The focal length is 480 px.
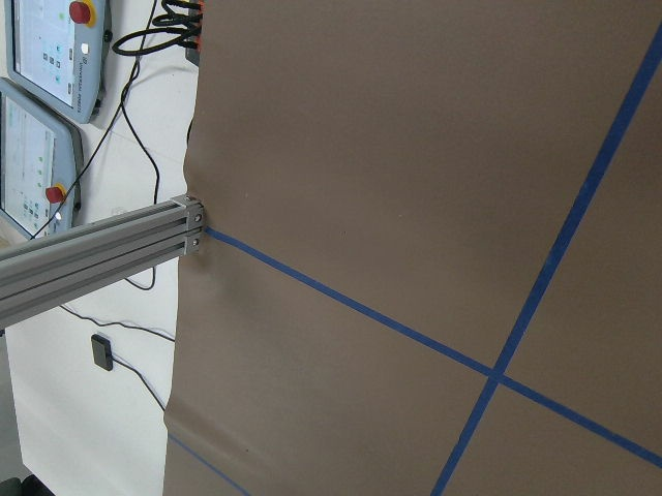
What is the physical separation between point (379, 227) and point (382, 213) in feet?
0.049

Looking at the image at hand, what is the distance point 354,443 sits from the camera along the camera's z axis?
567mm

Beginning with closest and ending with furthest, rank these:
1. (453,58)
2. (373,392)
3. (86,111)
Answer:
1. (453,58)
2. (373,392)
3. (86,111)

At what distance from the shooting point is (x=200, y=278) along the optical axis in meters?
0.616

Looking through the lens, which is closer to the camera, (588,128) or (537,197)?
(588,128)

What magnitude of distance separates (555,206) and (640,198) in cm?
5.7

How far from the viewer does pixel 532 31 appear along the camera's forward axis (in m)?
0.349

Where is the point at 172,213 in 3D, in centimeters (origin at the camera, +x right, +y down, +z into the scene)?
(-17.8, -3.7, 53.5)

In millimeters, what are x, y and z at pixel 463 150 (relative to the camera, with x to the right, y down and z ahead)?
(111, -80, 400)

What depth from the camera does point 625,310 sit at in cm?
37.3

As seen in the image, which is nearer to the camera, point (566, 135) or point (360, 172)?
point (566, 135)

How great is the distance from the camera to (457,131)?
0.398 meters

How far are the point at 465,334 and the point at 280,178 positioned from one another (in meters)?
0.244

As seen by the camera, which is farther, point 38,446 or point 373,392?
point 38,446

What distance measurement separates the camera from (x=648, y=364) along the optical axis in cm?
37.7

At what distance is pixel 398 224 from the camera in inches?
17.75

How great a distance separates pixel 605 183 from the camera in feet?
1.162

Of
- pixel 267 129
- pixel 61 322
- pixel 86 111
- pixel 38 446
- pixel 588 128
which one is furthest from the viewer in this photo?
pixel 38 446

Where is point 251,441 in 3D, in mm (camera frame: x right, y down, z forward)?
(-111, 274, 668)

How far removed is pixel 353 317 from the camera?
511 mm

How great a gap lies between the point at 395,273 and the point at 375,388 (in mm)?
142

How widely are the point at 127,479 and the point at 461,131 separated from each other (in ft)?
3.806

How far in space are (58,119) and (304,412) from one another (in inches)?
25.17
